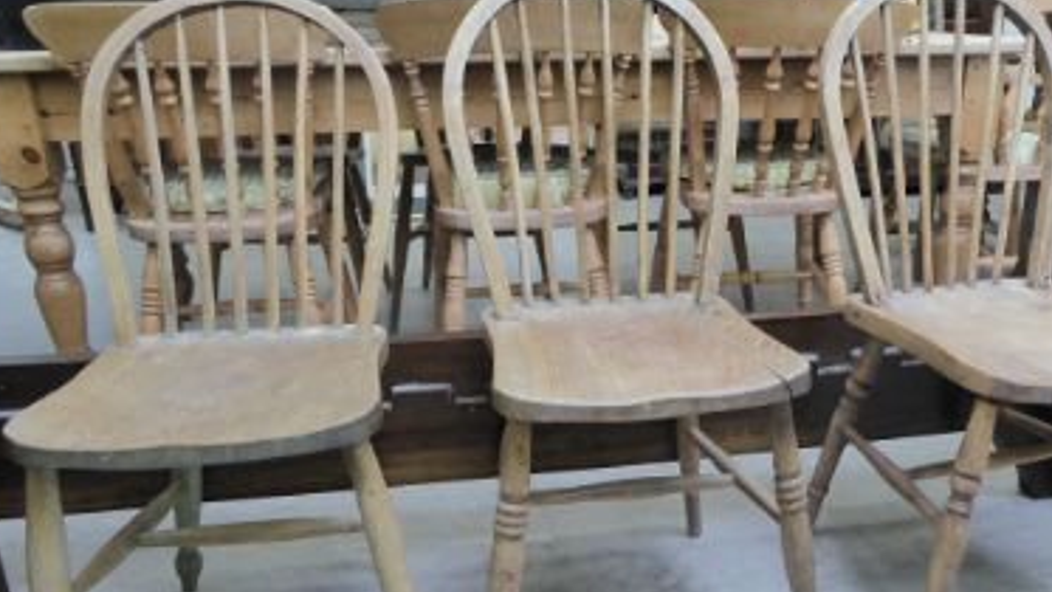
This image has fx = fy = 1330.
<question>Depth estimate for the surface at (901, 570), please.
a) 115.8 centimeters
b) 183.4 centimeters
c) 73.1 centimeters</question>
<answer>b)</answer>
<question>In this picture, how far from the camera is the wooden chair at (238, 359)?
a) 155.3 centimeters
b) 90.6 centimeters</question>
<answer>a)</answer>
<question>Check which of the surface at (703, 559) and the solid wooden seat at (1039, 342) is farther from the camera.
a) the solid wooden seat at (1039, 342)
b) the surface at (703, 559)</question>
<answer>b)</answer>
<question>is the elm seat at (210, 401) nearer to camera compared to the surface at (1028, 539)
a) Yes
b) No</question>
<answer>a)</answer>
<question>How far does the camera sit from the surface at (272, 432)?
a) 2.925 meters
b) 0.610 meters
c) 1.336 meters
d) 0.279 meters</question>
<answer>c)</answer>
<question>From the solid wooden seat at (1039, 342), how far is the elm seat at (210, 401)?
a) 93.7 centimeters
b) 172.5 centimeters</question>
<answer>a)</answer>
